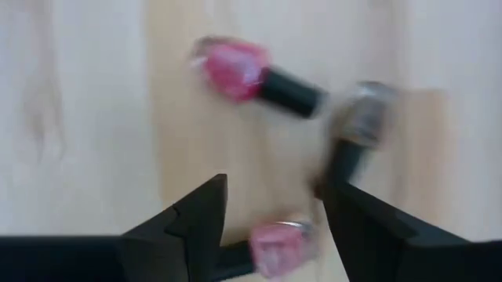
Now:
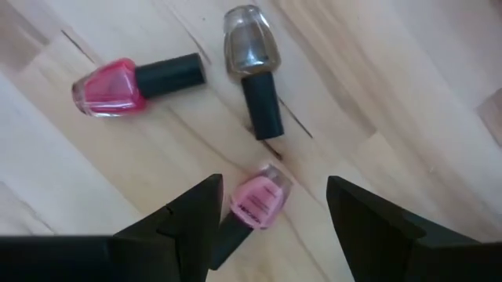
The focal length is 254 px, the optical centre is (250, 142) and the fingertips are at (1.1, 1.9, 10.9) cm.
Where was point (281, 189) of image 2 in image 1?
[307, 248]
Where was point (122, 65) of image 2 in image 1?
[258, 55]
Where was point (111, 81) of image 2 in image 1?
[238, 61]
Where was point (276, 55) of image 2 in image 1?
[380, 141]
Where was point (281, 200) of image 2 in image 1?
[302, 258]
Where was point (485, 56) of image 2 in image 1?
out of view
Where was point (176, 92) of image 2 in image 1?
[277, 105]
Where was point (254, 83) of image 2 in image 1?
[347, 149]
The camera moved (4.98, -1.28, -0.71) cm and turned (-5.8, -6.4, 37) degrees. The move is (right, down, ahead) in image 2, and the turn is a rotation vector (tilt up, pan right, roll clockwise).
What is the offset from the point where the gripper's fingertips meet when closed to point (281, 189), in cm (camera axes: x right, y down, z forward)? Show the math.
In image 1: (307, 248)
Lens distortion: small
Corrected for the turn = (307, 248) rotated by (5.8, 6.4, -37) degrees = (380, 160)
Disparity in x = 380 - 281 = 99 px
Pixels from centre = 380 - 250 = 130 px
Depth = (focal length × move right - pixels from centre × move ahead) / disparity = (254 × 4.98 - 130 × (-0.71)) / 99 = (1264.92 - (-92.3)) / 99 = 1357.22 / 99 = 13.7 cm
Right of the camera = (x - centre x) × depth / focal length = (281 - 250) × 13.7 / 254 = 1.7 cm
Down from the camera = (y - centre y) × depth / focal length = (189 - 142) × 13.7 / 254 = 2.5 cm
Offset = (right, down, depth) - fingertips = (1.7, 2.5, 13.7) - (1.1, 1.9, 10.9) = (0.6, 0.6, 2.8) cm
Between the fingers? no
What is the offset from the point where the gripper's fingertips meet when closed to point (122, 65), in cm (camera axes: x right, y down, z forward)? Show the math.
In image 1: (258, 55)
Lens distortion: small
Corrected for the turn = (258, 55) rotated by (5.8, 6.4, -37) degrees = (221, 32)
Disparity in x = 221 - 122 = 99 px
Pixels from centre = 221 - 250 = -29 px
Depth = (focal length × move right - pixels from centre × move ahead) / disparity = (254 × 4.98 - (-29) × (-0.71)) / 99 = (1264.92 - 20.59) / 99 = 1244.33 / 99 = 12.6 cm
Right of the camera = (x - centre x) × depth / focal length = (122 - 250) × 12.6 / 254 = -6.3 cm
Down from the camera = (y - centre y) × depth / focal length = (65 - 142) × 12.6 / 254 = -3.8 cm
Offset = (right, down, depth) - fingertips = (-6.3, -3.8, 12.6) - (1.1, 1.9, 10.9) = (-7.4, -5.7, 1.7) cm
Between the fingers? no
